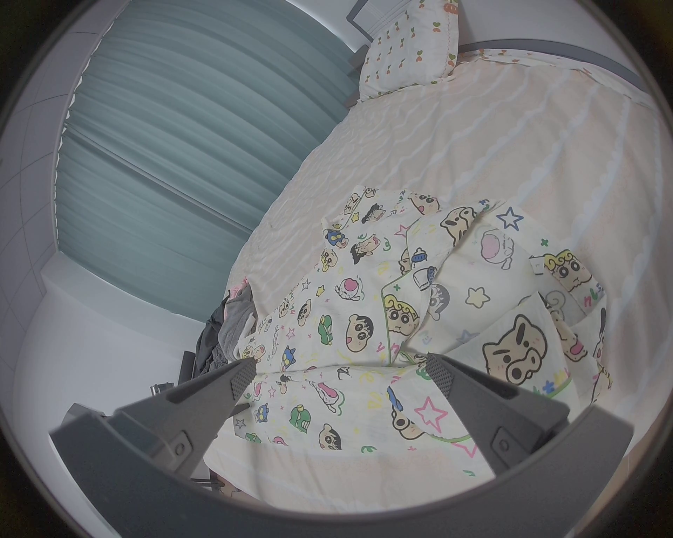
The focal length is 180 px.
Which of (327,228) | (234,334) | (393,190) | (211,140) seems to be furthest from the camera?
(211,140)

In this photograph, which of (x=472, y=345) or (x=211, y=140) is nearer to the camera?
(x=472, y=345)

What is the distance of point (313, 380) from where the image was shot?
24.3 cm

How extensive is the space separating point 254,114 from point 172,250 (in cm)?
145.0

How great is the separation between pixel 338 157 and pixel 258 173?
994 millimetres

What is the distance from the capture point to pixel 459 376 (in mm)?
60

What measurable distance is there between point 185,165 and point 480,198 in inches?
70.12

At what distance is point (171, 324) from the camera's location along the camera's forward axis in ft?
5.881

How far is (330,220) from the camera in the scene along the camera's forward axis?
16.78 inches

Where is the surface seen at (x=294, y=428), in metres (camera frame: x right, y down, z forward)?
(-0.064, 0.248, 0.225)

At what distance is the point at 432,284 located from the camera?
0.591 feet

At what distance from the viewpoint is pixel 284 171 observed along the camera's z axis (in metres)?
1.336

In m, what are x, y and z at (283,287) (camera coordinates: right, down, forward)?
(-0.137, 0.048, 0.469)

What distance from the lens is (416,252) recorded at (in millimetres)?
201

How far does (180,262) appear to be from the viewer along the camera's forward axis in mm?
1520

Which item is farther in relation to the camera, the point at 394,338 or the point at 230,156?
the point at 230,156

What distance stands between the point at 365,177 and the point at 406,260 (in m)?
0.272

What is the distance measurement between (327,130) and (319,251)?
132.8 centimetres

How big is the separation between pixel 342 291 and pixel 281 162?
1405 millimetres

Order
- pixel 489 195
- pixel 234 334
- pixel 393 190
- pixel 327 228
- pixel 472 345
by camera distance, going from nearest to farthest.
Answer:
pixel 472 345, pixel 489 195, pixel 393 190, pixel 327 228, pixel 234 334

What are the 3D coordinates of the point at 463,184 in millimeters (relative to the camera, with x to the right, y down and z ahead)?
(171, -114, 200)

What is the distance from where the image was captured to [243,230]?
60.98 inches

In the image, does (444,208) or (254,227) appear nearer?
(444,208)
